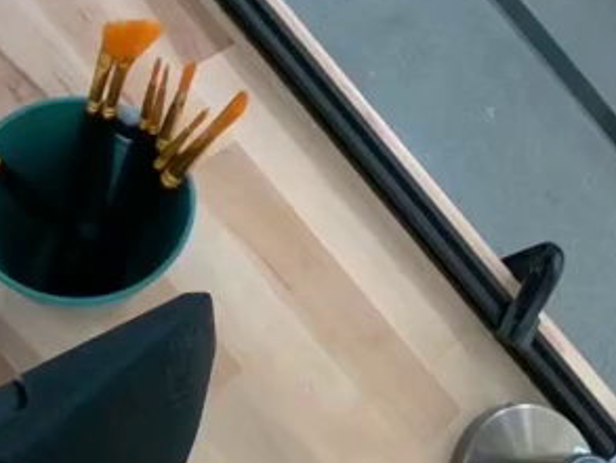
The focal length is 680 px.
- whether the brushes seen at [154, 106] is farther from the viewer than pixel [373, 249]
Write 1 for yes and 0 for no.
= 0
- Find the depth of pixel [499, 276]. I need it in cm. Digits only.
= 45.7
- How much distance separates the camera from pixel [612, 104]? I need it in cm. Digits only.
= 172.7
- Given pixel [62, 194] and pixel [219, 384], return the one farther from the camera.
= pixel [219, 384]
